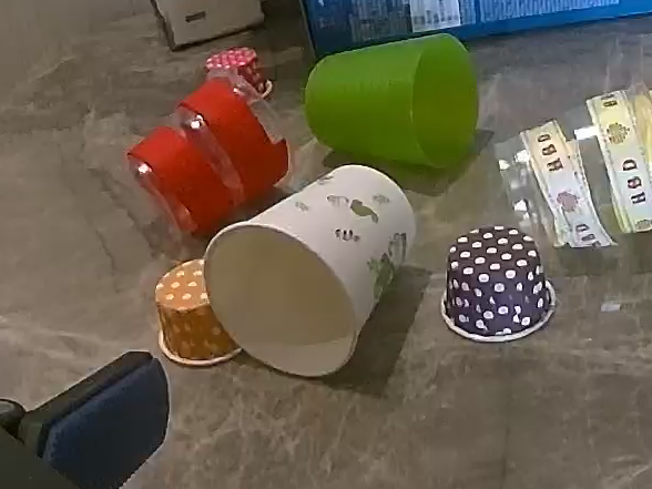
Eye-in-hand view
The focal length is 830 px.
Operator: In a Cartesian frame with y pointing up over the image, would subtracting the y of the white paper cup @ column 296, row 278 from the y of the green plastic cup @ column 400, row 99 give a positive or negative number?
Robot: Positive
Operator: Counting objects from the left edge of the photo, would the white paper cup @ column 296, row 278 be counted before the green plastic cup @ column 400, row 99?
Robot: Yes
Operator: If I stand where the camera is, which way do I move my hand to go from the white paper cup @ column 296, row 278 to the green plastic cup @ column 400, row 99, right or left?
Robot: Right
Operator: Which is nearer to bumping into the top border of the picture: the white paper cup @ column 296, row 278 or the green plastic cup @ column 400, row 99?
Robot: The green plastic cup
